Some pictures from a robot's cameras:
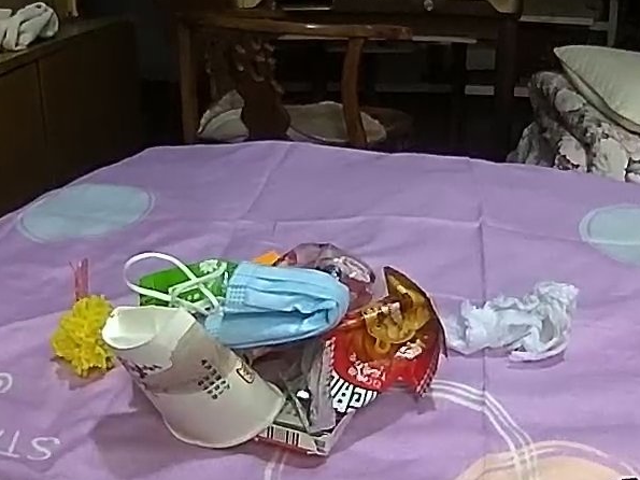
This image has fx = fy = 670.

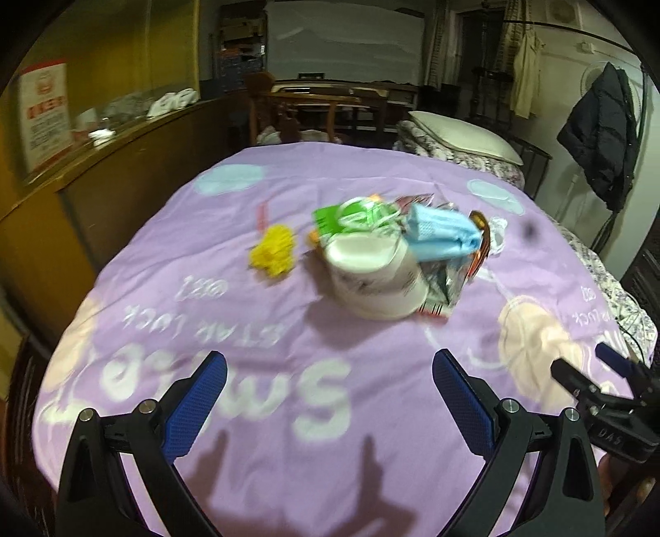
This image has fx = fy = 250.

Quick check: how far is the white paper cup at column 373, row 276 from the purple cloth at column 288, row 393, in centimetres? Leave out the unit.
11.0
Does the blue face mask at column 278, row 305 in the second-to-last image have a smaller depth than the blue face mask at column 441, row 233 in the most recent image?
no
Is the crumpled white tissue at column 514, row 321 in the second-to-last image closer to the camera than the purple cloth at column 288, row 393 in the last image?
no
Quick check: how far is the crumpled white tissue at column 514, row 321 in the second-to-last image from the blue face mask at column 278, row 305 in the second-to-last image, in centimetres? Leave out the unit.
19.2
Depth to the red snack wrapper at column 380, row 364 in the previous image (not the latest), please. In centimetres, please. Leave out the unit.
37.1
